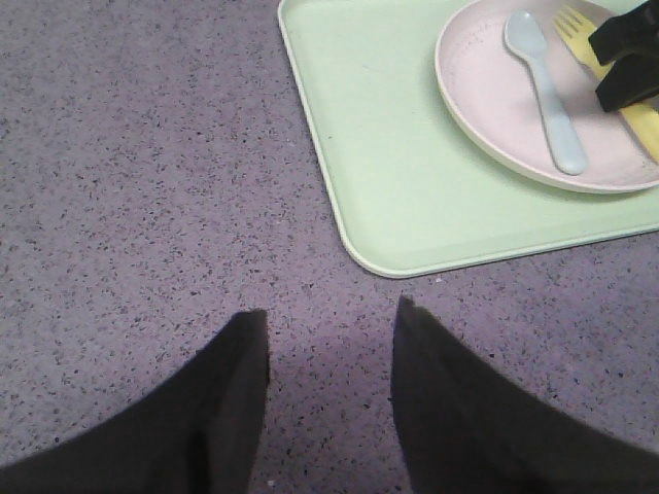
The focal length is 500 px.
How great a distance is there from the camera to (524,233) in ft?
1.07

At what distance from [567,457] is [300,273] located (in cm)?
24.2

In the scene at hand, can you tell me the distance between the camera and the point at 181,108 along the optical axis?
0.36 m

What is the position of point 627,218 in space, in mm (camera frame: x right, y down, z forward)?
(198, -4, 339)

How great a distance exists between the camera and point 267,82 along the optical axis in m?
0.38

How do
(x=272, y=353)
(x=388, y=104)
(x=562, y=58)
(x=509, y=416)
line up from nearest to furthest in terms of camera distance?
1. (x=509, y=416)
2. (x=272, y=353)
3. (x=388, y=104)
4. (x=562, y=58)

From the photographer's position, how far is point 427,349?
0.09 metres

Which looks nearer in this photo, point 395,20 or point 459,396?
point 459,396

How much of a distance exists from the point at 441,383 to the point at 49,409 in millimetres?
235

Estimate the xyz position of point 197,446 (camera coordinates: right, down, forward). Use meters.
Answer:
(-0.018, 0.030, 0.069)

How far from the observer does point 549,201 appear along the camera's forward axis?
13.44 inches

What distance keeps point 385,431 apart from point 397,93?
0.24 m

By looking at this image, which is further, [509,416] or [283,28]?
[283,28]

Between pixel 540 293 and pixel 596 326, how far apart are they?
0.04m

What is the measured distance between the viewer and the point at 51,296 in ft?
0.91

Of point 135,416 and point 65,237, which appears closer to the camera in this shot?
point 135,416

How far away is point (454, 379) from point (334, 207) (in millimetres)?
229

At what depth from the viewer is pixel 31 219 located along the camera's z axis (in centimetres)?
30.1

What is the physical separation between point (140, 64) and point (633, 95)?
1.147 ft

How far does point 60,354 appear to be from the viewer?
0.26 metres

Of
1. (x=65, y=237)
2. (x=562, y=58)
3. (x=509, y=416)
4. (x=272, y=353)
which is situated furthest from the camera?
(x=562, y=58)

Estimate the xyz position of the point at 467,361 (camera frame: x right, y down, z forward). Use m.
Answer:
(0.024, 0.024, 0.089)

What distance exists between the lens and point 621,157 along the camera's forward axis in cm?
36.2
